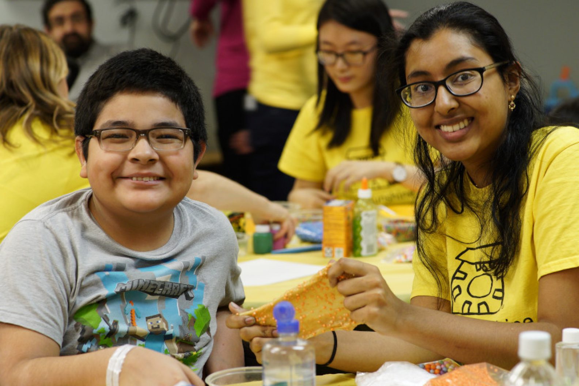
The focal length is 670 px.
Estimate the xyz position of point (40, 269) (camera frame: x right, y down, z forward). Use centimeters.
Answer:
(-51, 16, 135)

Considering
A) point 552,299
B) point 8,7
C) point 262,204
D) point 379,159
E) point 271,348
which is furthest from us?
point 8,7

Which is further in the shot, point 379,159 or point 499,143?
point 379,159

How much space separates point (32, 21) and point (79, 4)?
0.50 m

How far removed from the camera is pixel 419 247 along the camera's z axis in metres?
1.70

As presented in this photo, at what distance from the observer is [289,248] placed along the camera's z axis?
266 cm

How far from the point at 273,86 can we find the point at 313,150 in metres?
0.64

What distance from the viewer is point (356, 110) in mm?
3340

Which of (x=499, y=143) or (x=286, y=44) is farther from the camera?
(x=286, y=44)

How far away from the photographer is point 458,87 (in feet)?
4.86

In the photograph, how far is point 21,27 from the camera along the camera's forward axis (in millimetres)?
2494

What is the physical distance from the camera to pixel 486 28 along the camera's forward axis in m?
1.50

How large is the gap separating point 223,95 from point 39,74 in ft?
6.54

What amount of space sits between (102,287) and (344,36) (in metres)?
2.07

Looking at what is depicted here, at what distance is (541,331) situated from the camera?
1.28 metres

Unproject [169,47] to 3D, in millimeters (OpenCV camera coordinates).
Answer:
(-1114, -1344, 6160)

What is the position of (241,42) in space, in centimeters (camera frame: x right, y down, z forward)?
(-31, -96, 426)

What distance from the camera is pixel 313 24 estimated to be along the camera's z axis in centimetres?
382

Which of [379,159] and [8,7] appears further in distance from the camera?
[8,7]

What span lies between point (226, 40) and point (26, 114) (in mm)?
2159

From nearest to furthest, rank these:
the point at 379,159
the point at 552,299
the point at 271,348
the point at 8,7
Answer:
the point at 271,348, the point at 552,299, the point at 379,159, the point at 8,7

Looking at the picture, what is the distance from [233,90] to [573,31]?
2.65 metres

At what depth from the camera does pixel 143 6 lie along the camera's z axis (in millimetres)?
5988
